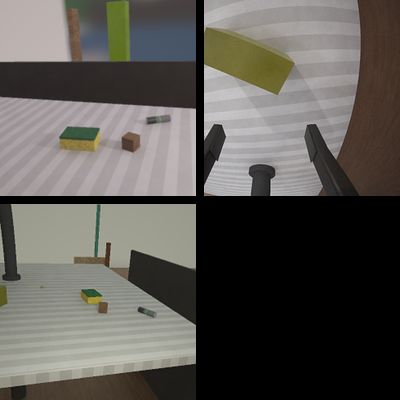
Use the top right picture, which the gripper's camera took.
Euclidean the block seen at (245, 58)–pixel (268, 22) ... 8.7 cm
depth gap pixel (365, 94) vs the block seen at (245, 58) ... 10.7 cm
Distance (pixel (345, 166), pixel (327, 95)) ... 23.4 cm
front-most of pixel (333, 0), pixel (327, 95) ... Pixel (333, 0)
